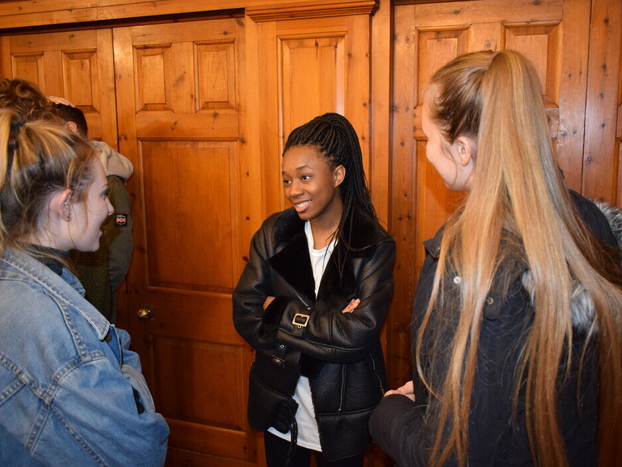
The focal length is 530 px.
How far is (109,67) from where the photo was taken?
8.38ft

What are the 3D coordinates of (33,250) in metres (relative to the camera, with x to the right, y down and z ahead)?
(-0.55, 0.03, 1.07)

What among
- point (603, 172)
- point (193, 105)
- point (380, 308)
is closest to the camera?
point (380, 308)

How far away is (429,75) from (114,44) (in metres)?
1.49

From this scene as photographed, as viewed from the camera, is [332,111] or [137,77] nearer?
[332,111]

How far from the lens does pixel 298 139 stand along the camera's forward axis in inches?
68.2

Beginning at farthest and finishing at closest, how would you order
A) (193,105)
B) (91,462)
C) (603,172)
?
(193,105)
(603,172)
(91,462)

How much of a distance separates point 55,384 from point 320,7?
166 cm

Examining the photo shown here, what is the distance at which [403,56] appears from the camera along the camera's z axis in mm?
2110

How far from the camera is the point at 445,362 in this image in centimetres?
94

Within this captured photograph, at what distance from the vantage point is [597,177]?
6.45 ft

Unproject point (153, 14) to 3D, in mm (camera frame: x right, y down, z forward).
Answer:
(-693, -966, 2364)

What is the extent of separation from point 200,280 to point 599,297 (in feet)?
6.41

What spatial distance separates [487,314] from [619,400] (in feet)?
1.22

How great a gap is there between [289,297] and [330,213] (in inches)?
11.9

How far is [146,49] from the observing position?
98.3 inches

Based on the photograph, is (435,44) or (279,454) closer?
(279,454)

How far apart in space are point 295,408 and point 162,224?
1.30 meters

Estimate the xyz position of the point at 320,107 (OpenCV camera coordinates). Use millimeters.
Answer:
(41, -506, 2138)

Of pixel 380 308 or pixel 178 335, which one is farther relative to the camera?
pixel 178 335

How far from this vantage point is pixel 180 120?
8.11 ft

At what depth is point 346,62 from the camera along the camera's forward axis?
2.08 metres

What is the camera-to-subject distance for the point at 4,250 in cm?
104
